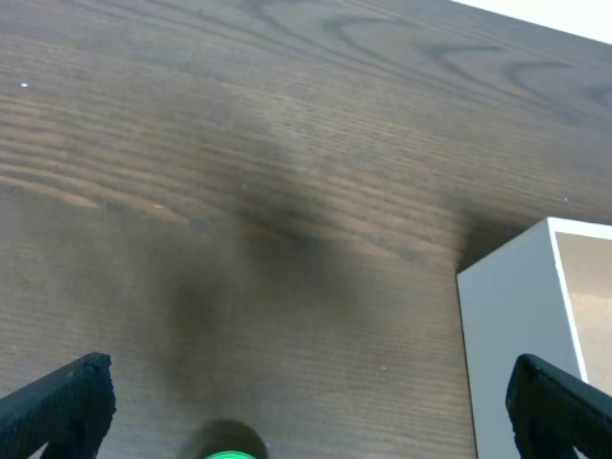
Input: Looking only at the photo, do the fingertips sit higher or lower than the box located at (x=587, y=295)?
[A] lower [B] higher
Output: [A]
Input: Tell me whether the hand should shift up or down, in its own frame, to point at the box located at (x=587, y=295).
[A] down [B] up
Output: [A]
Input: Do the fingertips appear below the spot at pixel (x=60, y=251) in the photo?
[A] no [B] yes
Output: [B]
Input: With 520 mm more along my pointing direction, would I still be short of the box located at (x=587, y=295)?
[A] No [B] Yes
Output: [A]
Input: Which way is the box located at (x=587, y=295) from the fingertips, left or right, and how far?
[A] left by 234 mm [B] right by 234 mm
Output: [B]
